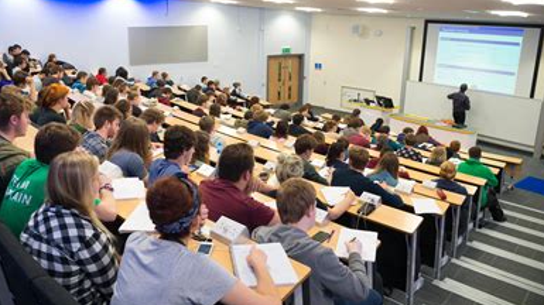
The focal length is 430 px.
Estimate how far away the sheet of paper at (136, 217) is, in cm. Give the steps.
Opposite edges: (118, 229), (154, 229)
True span ≈ 20.4 cm
Span in the image = 154 - 118 = 36 px
Distance from the camera = focal length * true span / span in the image = 430 * 20.4 / 36 = 243.7 cm
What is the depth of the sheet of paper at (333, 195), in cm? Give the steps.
Opposite edges: (319, 191), (350, 191)
True span ≈ 27.4 cm
Span in the image = 350 - 319 = 31 px
Distance from the camera = focal length * true span / span in the image = 430 * 27.4 / 31 = 380.1 cm
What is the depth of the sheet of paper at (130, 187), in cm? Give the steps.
Opposite edges: (113, 189), (146, 189)
True span ≈ 22.8 cm
Span in the image = 146 - 113 = 33 px
Distance from the camera = focal length * true span / span in the image = 430 * 22.8 / 33 = 297.1 cm
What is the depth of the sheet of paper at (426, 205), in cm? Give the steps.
Opposite edges: (413, 206), (440, 206)
True span ≈ 25.9 cm
Span in the image = 440 - 413 = 27 px
Distance from the camera = focal length * true span / span in the image = 430 * 25.9 / 27 = 412.5 cm
